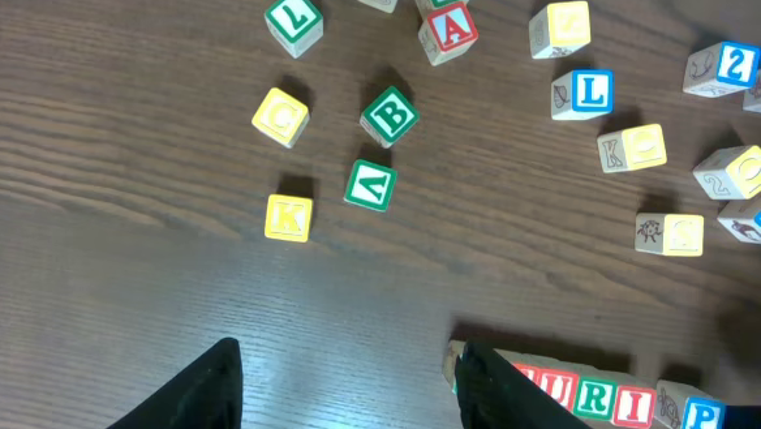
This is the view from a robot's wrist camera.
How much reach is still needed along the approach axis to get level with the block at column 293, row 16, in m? 0.251
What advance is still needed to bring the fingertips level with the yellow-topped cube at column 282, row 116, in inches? 8.7
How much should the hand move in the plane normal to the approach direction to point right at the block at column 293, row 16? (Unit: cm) 3.6 left and 6.6 up
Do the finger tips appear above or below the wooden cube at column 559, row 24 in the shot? below
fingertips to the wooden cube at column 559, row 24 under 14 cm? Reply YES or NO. NO
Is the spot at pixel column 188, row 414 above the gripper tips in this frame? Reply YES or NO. NO
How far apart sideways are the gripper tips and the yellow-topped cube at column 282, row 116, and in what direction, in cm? 4.4 left
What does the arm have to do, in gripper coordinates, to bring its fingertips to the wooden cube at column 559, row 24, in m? 0.151 right, 0.061 up and 0.257 forward
